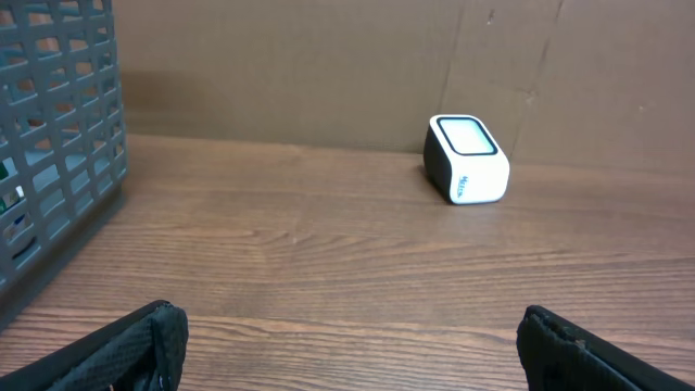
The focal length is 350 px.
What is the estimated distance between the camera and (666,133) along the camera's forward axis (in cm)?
60.9

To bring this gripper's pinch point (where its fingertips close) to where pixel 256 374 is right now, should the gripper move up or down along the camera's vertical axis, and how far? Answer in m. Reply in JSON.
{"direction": "down", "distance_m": 0.095}

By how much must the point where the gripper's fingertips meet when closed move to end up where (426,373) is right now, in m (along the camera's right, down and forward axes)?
(0.060, 0.100, 0.171)

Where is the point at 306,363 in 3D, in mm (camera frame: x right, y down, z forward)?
(-31, 126, 265)

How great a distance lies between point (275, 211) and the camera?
1.430 feet

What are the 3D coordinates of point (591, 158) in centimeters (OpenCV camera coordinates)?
(44.0, -7.0, 63.3)

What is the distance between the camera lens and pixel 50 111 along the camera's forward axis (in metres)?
0.269

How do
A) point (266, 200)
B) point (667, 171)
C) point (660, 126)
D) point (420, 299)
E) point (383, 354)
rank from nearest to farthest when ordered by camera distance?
point (383, 354) → point (420, 299) → point (266, 200) → point (660, 126) → point (667, 171)

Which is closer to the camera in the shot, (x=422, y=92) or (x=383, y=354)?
(x=383, y=354)

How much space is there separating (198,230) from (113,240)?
0.270ft

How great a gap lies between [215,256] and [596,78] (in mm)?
626

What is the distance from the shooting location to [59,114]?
0.931ft

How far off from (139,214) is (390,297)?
0.985ft

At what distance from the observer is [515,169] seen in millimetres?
601

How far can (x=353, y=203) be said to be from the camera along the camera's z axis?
1.527 ft

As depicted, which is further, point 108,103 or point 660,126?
point 660,126

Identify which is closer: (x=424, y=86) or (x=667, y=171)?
(x=424, y=86)

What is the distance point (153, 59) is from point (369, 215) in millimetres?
431

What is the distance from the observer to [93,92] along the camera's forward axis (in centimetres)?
34.7

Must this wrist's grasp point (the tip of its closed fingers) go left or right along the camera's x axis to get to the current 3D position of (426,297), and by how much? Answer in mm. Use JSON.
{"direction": "right", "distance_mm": 74}

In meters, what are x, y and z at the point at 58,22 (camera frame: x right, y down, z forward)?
(-0.224, -0.134, 0.270)

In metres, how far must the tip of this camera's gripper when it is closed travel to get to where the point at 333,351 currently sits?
0.200

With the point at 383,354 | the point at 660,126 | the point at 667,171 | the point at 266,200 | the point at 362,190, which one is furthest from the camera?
the point at 667,171

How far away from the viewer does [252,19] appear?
1.730 ft

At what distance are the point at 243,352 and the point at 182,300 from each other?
3.14 inches

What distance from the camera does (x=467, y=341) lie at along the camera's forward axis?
29.3 centimetres

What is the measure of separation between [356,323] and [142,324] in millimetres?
240
